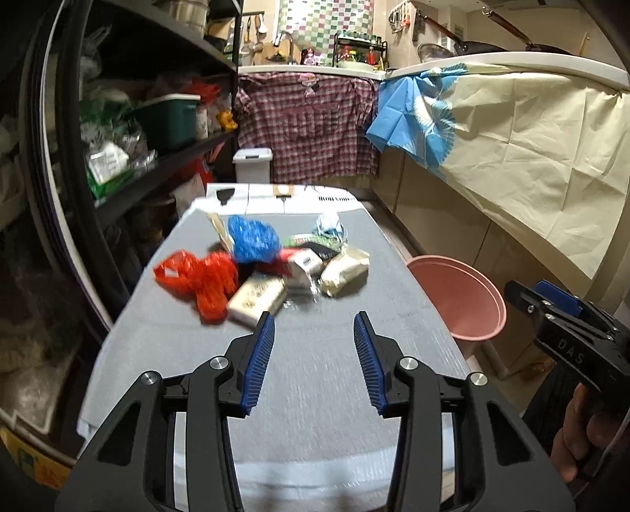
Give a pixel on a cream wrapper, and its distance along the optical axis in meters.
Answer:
(344, 269), 0.346 meters

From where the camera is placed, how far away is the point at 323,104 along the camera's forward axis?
1136 mm

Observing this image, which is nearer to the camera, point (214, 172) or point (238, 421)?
point (238, 421)

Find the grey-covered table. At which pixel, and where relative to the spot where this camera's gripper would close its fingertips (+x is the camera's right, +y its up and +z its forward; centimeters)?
[335, 393], offset (2.1, -10.8, 9.4)

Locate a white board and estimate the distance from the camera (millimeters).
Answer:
(284, 195), 637 millimeters

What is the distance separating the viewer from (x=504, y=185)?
1.323 feet

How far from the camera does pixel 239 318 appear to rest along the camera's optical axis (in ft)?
0.962

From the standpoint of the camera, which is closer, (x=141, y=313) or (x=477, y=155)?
(x=141, y=313)

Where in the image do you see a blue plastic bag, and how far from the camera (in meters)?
(254, 240), 0.320 meters

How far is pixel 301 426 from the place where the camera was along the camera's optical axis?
0.191 m

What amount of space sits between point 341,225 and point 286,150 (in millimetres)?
957

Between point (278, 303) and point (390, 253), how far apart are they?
234 mm

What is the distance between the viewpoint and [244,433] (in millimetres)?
178

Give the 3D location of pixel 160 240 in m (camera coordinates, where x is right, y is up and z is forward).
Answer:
(-0.418, 0.044, 0.562)

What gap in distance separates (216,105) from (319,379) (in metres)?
1.335

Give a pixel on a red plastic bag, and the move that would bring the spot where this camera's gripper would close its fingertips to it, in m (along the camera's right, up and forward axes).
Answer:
[200,282], offset (-0.147, 0.002, 0.156)

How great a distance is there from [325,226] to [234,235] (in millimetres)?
213

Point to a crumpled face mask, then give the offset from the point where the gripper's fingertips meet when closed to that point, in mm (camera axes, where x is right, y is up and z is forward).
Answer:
(328, 226), offset (28, 94, 350)

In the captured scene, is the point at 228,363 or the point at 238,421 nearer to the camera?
the point at 228,363

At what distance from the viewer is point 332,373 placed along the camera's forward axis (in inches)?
9.66

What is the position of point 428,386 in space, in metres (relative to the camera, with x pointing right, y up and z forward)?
(0.037, -0.042, 0.064)

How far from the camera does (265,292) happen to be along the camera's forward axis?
308 mm

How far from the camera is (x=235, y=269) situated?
31.7 cm
